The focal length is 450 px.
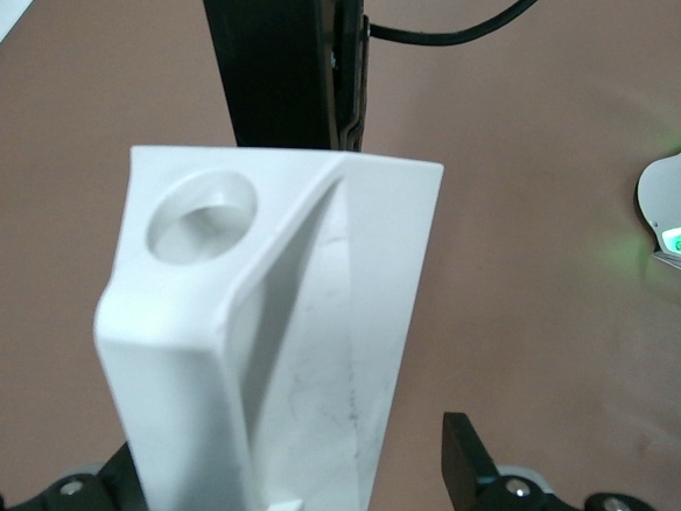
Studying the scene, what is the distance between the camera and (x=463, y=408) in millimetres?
590

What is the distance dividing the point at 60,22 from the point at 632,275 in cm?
90.8

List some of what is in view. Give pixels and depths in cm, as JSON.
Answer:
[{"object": "cup", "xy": [278, 334], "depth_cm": 12.1}]

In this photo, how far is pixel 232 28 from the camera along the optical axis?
15.8 cm

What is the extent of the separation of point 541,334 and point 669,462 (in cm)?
24.8

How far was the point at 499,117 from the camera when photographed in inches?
27.47

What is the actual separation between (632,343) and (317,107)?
0.667 m

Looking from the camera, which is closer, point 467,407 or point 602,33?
point 467,407

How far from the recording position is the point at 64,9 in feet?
2.120

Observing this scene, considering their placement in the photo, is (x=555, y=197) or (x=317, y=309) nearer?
(x=317, y=309)

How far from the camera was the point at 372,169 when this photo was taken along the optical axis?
4.76 inches

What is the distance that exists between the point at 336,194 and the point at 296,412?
0.226ft

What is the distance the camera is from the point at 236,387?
0.089 meters

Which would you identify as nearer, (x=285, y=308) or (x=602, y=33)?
(x=285, y=308)

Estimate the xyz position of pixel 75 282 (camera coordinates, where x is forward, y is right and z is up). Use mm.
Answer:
(561, -333, -35)

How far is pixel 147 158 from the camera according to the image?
10.4cm

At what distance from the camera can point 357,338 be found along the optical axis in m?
0.138

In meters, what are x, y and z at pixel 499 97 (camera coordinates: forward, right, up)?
(0.705, 0.246, 0.245)
